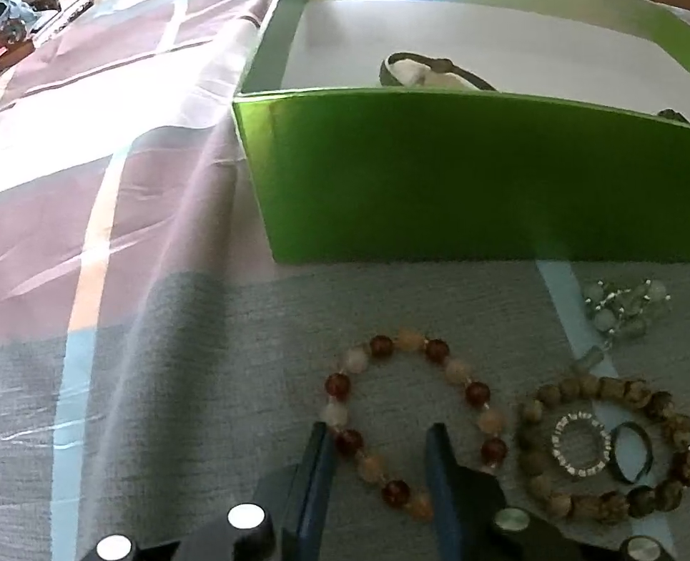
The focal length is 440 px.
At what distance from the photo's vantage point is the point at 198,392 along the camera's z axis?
13.5 centimetres

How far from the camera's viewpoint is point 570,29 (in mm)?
254

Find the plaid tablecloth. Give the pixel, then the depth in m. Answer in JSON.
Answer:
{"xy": [55, 300], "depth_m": 0.165}

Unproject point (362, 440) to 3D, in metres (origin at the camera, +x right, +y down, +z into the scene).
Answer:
(0.005, 0.047, 0.125)

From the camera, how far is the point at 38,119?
10.86 inches

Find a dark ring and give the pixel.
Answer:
(633, 454)

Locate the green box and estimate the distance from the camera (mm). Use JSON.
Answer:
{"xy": [518, 186], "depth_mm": 133}

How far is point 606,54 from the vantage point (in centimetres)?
26.4

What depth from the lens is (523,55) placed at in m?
0.28

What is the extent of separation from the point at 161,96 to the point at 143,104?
14 millimetres

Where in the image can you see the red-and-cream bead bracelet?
[411, 415]

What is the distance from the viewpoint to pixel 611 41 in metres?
0.26

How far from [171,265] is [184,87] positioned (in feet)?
0.54

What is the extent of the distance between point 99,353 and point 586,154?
184mm

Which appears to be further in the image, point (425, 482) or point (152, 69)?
point (152, 69)

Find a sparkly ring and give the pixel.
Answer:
[575, 444]

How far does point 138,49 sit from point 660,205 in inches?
16.15

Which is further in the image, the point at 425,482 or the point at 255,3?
the point at 255,3

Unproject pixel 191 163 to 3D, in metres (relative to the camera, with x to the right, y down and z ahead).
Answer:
(-0.079, -0.061, 0.210)

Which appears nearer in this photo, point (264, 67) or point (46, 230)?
point (264, 67)

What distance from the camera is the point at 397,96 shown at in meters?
0.11

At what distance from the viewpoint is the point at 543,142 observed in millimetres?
117
